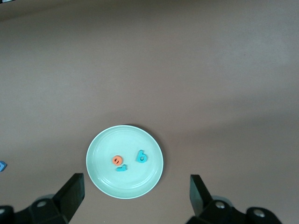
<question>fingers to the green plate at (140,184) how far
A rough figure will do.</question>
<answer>35 centimetres.</answer>
